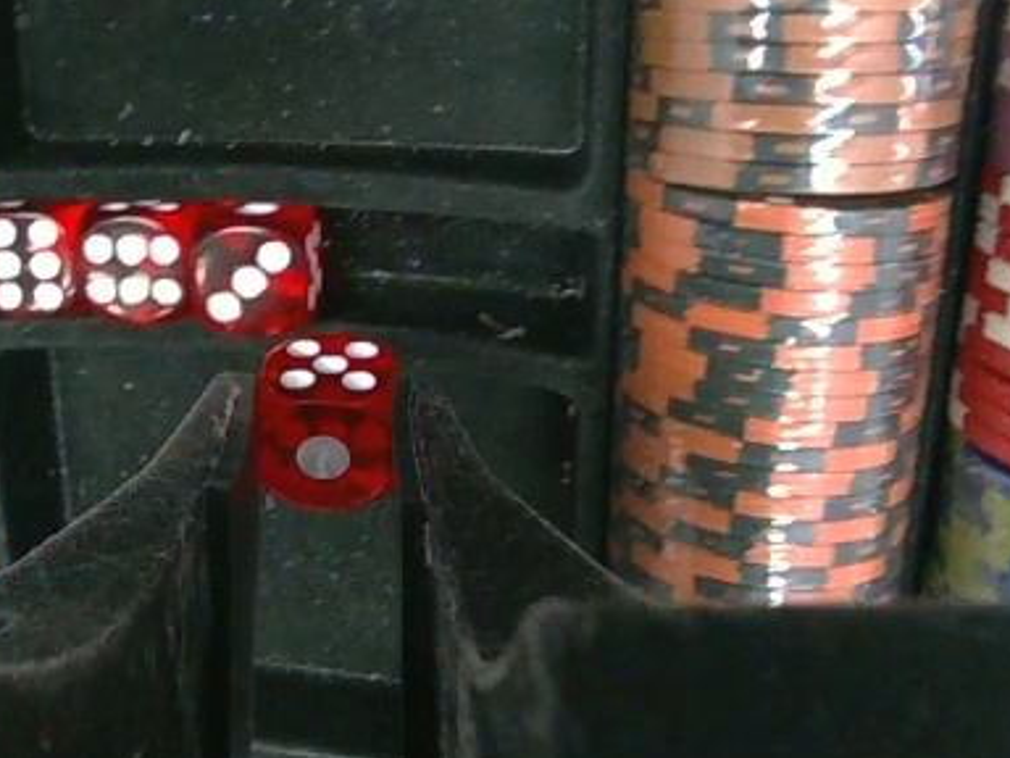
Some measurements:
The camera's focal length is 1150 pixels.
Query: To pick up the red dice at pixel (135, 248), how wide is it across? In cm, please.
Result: Approximately 1.7 centimetres.
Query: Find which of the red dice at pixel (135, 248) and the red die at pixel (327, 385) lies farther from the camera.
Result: The red dice.
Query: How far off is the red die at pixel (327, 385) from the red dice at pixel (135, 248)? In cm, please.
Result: Approximately 4.5 centimetres.
